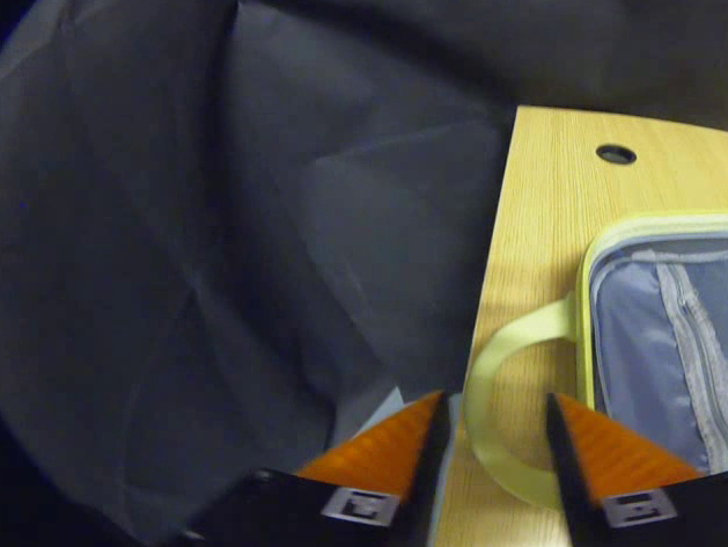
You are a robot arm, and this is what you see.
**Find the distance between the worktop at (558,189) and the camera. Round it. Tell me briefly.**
About 35 centimetres from the camera.

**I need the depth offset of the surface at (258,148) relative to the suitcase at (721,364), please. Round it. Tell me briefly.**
36 centimetres behind.

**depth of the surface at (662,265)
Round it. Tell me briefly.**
The surface at (662,265) sits about 21 centimetres away.

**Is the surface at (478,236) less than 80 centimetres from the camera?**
yep

